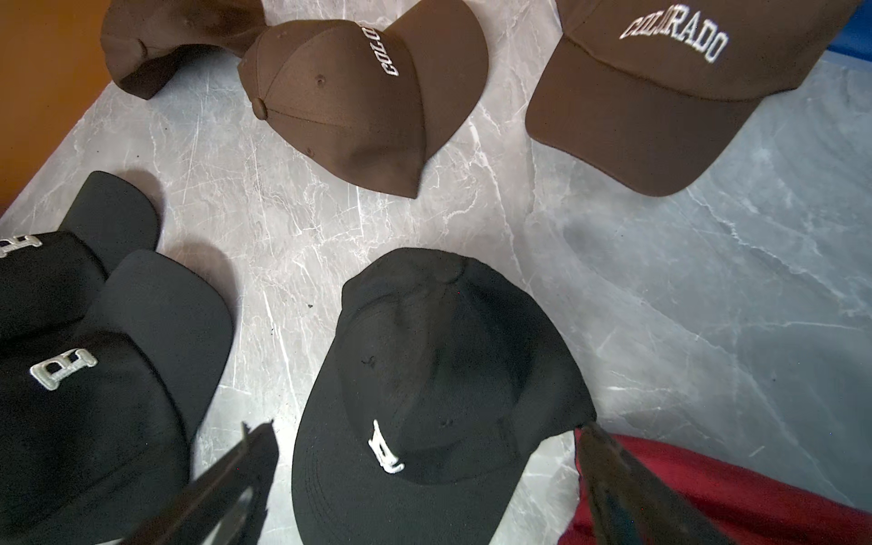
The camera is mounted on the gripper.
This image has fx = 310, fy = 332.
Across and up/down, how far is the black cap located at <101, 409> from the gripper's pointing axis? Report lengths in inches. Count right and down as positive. (-10.8, 5.0)
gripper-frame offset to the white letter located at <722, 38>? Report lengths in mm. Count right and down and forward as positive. (204, -125, 195)
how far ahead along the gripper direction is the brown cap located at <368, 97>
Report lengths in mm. 224
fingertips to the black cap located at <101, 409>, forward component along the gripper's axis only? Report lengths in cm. 11.4
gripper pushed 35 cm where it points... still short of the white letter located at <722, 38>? No
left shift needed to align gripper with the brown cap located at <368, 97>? Yes
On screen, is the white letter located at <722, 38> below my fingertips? No
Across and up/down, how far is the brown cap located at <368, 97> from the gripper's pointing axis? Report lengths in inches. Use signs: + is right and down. (-2.0, -3.6)
